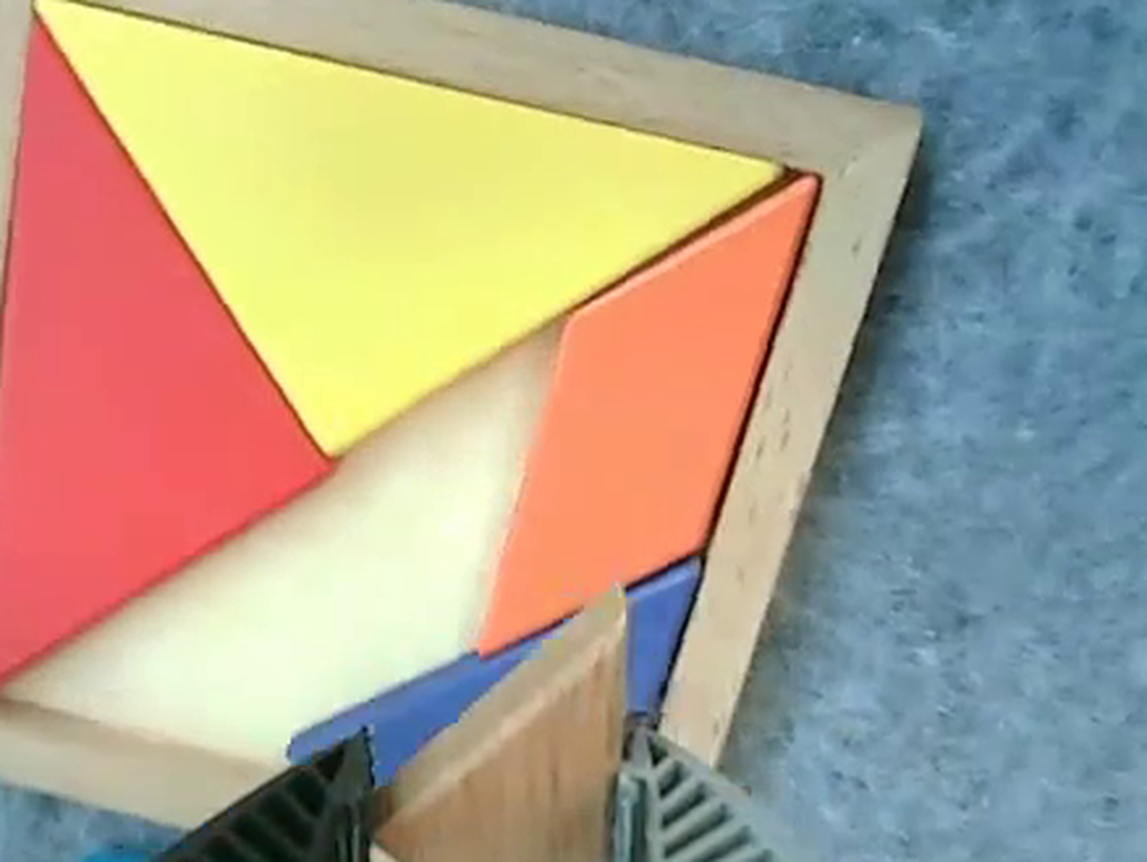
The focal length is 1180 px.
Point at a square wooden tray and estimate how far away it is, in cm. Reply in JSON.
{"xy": [459, 56], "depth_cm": 14.5}
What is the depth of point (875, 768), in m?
0.173
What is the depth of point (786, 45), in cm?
14.7
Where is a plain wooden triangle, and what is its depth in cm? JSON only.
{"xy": [525, 805], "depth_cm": 11.5}
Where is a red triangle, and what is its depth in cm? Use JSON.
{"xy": [121, 428], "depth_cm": 16.4}
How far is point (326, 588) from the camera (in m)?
0.173
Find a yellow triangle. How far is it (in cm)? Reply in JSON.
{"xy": [381, 218], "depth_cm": 15.1}
